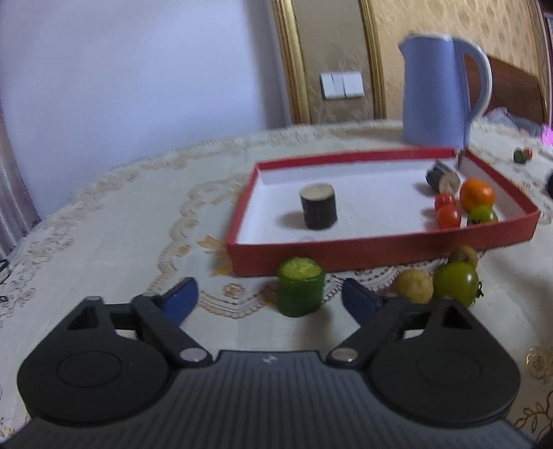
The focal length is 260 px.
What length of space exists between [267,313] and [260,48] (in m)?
0.943

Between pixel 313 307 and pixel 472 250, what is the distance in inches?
5.13

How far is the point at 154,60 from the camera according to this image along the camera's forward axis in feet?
2.430

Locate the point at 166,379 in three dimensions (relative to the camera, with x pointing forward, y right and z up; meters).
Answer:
(0.048, -0.024, -0.037)

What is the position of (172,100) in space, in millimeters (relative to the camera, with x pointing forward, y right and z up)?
(829, -355, 432)

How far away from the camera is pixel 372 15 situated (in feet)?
2.345

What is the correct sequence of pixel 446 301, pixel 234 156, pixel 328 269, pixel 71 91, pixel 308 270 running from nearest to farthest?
pixel 446 301 < pixel 308 270 < pixel 328 269 < pixel 234 156 < pixel 71 91

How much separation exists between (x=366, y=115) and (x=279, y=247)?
36.70 inches

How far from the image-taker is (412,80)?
0.386 metres

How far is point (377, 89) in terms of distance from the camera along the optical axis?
871 mm

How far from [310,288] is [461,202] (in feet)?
0.689

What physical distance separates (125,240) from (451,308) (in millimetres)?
331

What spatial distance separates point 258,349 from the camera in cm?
14.7

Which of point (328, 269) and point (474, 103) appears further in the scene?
point (474, 103)

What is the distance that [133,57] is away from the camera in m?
0.713

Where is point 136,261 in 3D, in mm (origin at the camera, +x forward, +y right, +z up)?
(249, -144, -47)

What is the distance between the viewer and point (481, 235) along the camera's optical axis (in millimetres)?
162

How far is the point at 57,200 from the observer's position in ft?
2.803

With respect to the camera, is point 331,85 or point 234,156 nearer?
point 234,156

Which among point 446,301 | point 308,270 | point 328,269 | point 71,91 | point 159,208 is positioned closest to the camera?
point 446,301

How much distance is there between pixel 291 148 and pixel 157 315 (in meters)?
0.453

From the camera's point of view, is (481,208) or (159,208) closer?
(481,208)

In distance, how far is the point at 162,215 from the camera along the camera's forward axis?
336 millimetres
